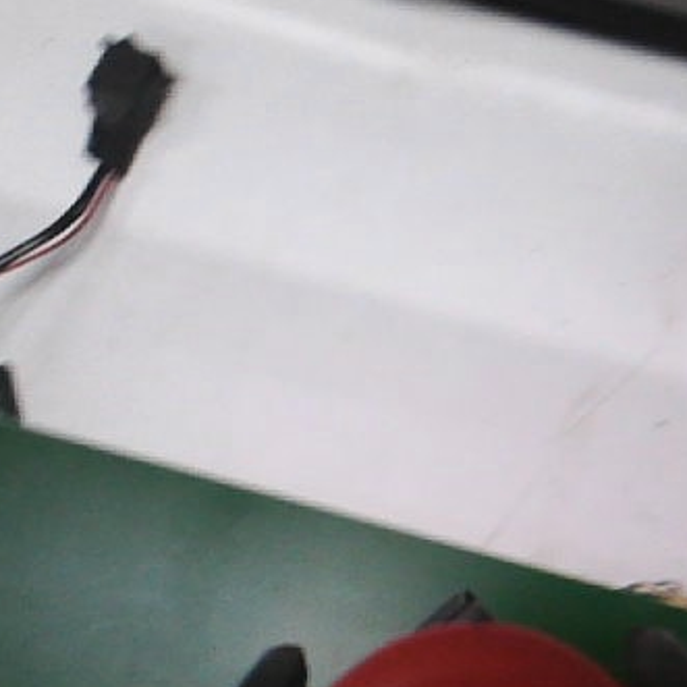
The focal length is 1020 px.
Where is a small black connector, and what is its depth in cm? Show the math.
Location: (129, 81)
Edges: (91, 152), (147, 53)
Span in pixels = √((147 - 91)² + (152 - 53)²) = 114 px
Real span ≈ 3.6 cm
Distance from the camera = focal length × real span / span in pixels = 1020 × 3.6 / 114 = 32.2 cm
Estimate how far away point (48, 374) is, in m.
0.323
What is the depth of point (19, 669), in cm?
23.7
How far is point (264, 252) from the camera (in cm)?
33.0
